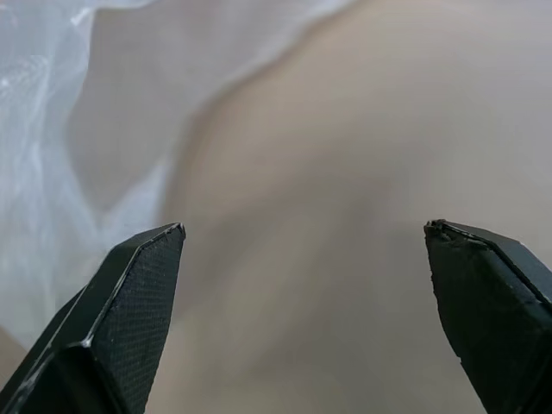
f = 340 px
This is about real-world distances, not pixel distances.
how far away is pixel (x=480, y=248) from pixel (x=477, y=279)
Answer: 0.8 centimetres or so.
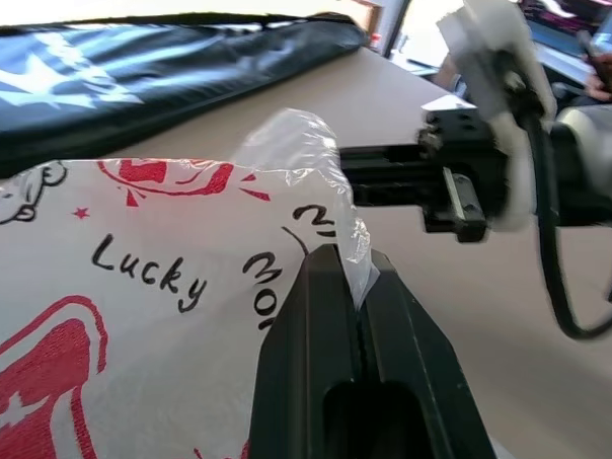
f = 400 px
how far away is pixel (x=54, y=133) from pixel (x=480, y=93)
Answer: 31.9 centimetres or so.
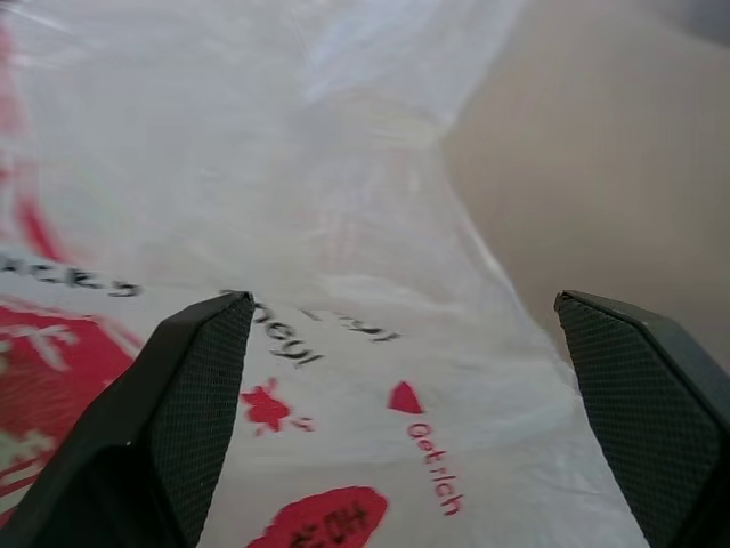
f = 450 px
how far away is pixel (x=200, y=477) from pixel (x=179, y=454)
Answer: 0.9 centimetres or so.
